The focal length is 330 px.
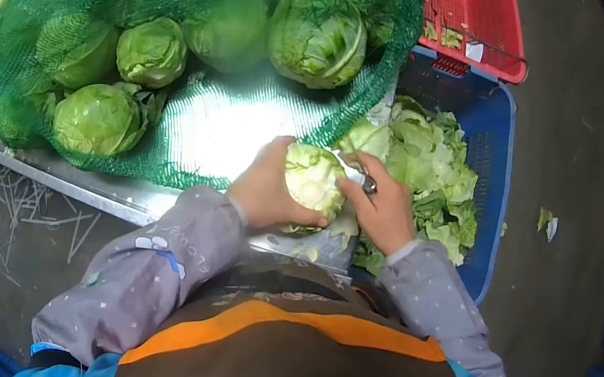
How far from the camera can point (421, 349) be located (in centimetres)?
23.5

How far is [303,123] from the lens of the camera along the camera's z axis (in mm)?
489

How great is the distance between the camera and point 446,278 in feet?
1.082

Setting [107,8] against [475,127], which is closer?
[107,8]

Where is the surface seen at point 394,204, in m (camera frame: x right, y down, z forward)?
(0.104, 0.018, 0.365)

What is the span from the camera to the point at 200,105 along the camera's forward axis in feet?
1.592

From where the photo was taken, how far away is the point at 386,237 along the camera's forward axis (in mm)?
370

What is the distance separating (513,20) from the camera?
833mm

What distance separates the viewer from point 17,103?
33.6 centimetres

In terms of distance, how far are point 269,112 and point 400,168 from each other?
45.4 cm

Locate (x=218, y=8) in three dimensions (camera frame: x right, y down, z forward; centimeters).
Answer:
(-9.6, -22.1, 35.5)

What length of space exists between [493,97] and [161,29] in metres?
0.856

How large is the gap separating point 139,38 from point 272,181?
266mm

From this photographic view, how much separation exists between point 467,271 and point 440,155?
1.113 feet

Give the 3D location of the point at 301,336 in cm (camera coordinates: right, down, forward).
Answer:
(0.2, 9.6, 20.3)

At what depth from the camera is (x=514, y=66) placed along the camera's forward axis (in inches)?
31.98

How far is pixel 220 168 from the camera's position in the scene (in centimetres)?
45.9

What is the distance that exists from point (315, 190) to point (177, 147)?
22.5 centimetres

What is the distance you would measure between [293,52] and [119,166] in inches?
10.55
